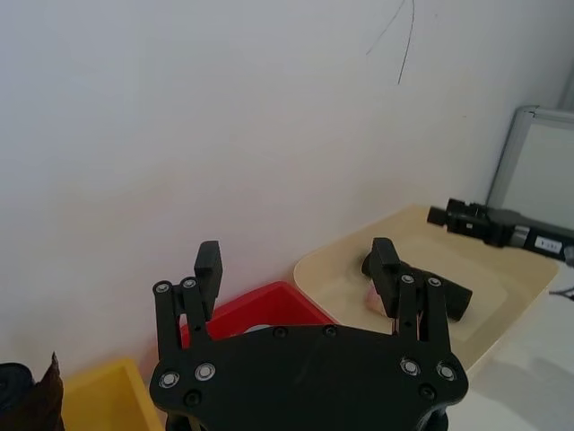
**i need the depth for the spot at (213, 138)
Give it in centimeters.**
35.9 centimeters

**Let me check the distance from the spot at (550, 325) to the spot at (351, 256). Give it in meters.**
0.326 meters

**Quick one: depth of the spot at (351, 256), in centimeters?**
61.1 centimeters

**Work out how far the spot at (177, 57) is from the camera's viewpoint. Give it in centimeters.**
30.2 centimeters

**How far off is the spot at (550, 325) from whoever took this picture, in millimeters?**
549 millimeters

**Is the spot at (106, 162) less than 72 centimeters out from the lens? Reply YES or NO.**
YES

